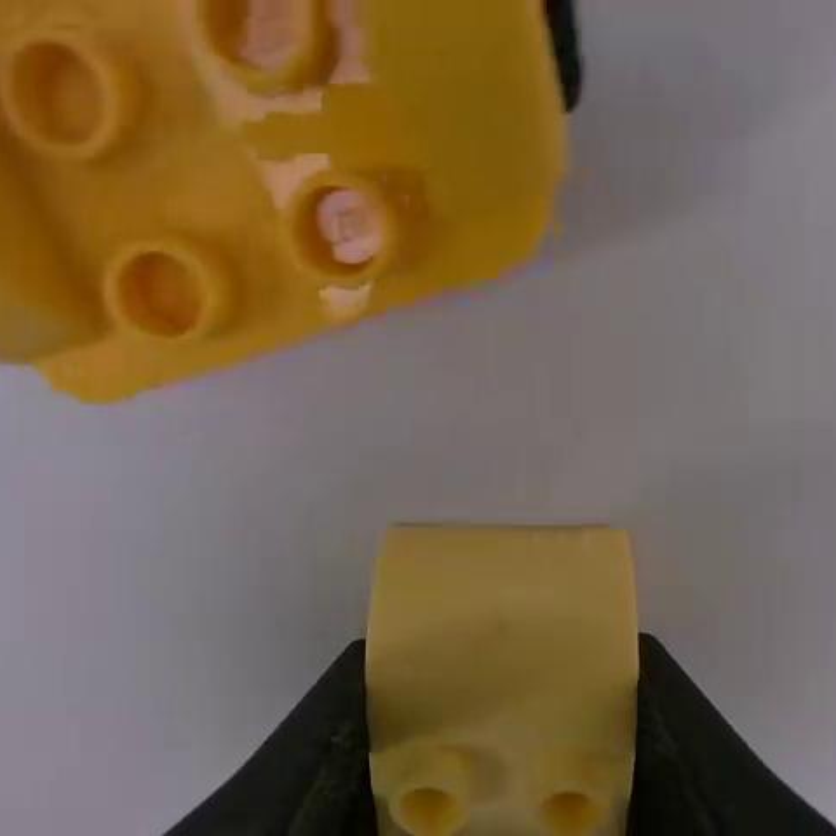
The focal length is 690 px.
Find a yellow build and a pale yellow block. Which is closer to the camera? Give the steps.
Yellow build: at (194, 183), depth ≈ 5.5 cm
Pale yellow block: at (504, 627), depth ≈ 8.0 cm
Compare the depths: 5.5 < 8.0
Closer: yellow build
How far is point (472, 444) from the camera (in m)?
0.086
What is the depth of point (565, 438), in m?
0.086
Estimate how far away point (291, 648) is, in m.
0.098
